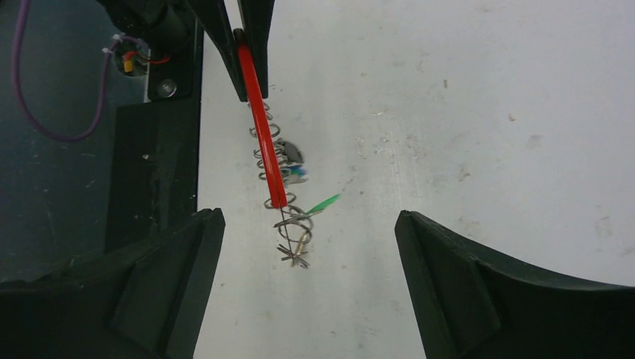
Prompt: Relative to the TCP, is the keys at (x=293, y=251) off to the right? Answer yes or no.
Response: no

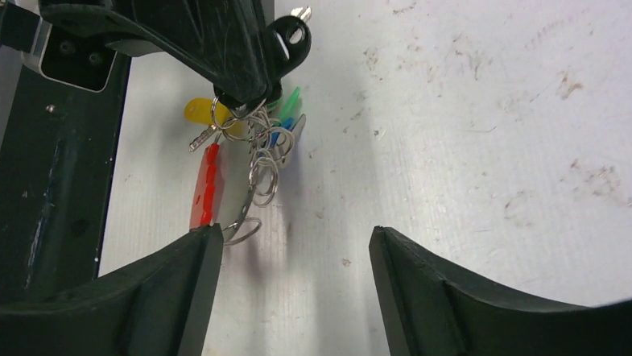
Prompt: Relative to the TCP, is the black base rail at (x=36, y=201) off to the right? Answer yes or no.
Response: no

